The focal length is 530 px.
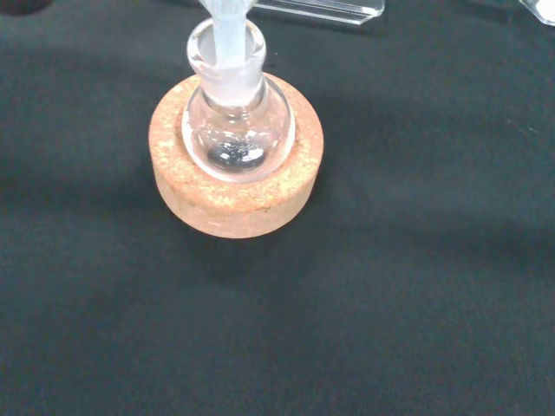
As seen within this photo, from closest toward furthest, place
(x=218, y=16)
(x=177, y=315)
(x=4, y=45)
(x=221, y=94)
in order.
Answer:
(x=218, y=16)
(x=221, y=94)
(x=177, y=315)
(x=4, y=45)

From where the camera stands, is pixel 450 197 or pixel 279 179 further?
pixel 450 197

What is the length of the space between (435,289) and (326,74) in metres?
0.134

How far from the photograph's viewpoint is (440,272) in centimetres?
25.2

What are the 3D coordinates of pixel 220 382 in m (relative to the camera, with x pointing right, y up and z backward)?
(-0.024, -0.071, -0.216)

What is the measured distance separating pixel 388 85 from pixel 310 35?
0.181 ft

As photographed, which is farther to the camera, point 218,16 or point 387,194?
point 387,194

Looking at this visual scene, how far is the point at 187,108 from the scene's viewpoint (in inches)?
9.00

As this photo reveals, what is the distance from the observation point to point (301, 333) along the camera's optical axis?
23.0cm

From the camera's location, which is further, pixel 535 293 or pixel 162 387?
pixel 535 293

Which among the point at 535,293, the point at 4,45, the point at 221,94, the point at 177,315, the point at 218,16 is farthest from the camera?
the point at 4,45

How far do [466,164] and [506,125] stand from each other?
39 millimetres

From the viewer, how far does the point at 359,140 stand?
0.925 feet

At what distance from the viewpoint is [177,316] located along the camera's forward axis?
22.6 centimetres

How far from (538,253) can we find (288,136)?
0.453ft

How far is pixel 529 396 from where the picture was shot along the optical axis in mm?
229

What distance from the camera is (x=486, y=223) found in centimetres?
26.8

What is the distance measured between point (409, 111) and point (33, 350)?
219mm

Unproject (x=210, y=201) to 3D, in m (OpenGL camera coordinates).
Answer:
(-0.029, 0.003, -0.221)

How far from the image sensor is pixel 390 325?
0.236 meters

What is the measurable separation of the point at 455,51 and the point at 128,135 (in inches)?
7.81

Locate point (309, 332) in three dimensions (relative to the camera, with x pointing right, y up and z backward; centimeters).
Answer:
(1.3, -5.4, -23.0)

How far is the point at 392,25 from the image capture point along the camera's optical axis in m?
0.325
